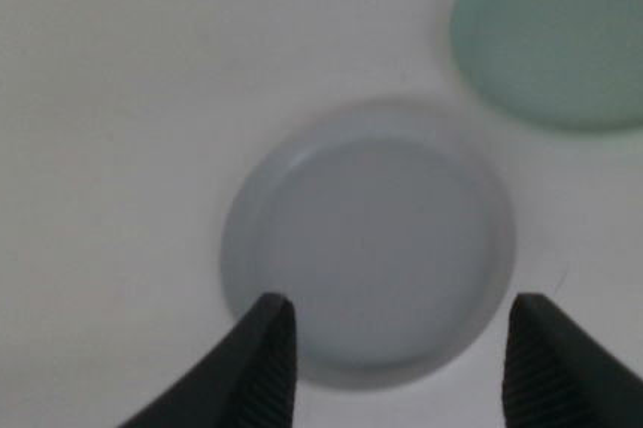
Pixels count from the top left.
Query: How far forward until the jaws are level with the grey bowl located at <372, 242>, in centimetres? Round it.
Result: Close to 27 cm.
Query: How far forward until the jaws are level with the green bowl located at <591, 27>, in centimetres? Round it.
Result: Close to 36 cm.
Query: Do I correct left or right to get aligned with the green bowl located at <591, 27>?
Result: Right, I think.
